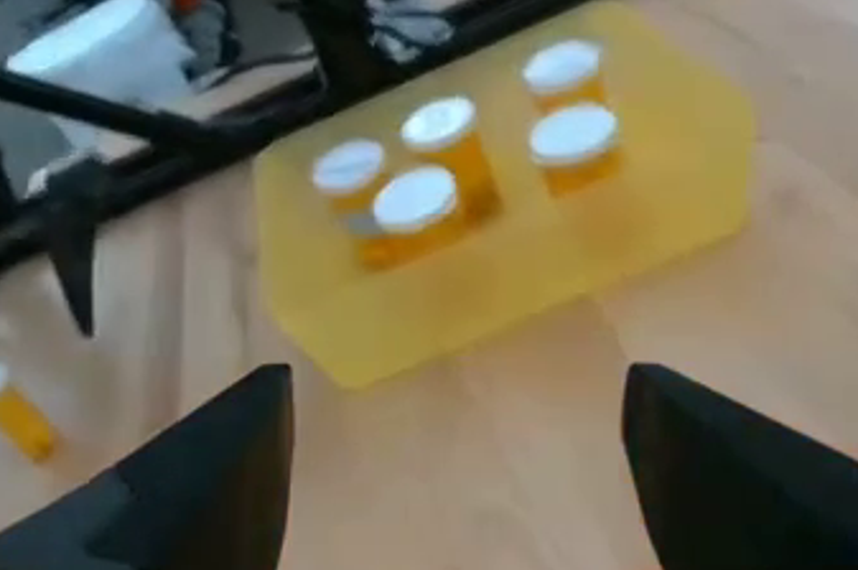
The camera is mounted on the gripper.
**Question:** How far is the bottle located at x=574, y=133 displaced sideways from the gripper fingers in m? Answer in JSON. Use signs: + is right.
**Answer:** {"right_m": 0.088}

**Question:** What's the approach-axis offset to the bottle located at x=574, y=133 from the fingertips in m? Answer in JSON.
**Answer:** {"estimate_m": 0.317}

